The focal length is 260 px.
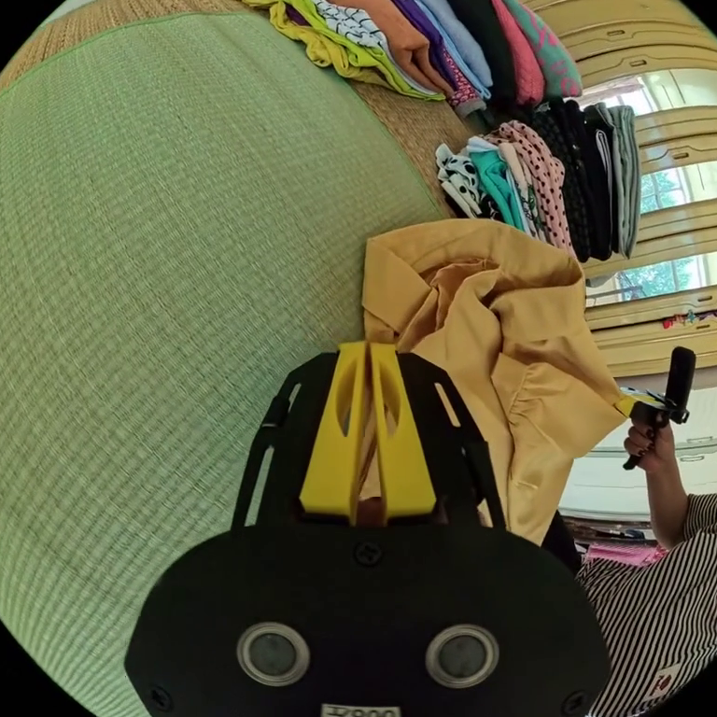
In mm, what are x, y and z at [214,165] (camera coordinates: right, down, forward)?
(-91, -119, 123)

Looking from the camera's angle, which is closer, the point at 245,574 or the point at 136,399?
the point at 245,574

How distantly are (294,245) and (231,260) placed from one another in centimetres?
4.4

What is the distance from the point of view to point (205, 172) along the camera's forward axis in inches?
4.73

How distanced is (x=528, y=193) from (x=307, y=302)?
31.0cm

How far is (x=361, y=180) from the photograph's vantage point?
20.4 cm

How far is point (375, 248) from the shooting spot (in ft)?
0.583

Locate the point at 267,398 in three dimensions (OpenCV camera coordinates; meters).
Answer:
(-0.049, 0.021, 0.136)

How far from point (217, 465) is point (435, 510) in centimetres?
10.5

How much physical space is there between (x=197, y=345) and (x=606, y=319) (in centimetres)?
132.8

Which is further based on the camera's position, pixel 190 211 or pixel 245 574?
pixel 190 211

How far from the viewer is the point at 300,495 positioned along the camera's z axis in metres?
0.064

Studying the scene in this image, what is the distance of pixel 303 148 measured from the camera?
167 millimetres

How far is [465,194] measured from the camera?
27.9cm

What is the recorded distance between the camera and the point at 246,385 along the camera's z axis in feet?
0.425

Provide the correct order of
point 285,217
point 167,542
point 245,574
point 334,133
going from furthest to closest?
1. point 334,133
2. point 285,217
3. point 167,542
4. point 245,574

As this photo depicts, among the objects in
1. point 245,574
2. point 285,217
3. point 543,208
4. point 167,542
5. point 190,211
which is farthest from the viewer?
point 543,208

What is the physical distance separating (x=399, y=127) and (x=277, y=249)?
0.281 meters

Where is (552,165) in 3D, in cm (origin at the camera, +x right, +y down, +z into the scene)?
(24.3, -24.5, 22.0)

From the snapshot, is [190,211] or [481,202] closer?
[190,211]

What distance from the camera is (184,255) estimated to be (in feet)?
0.372

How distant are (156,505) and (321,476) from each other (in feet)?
0.316

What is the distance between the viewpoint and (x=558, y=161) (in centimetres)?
23.6
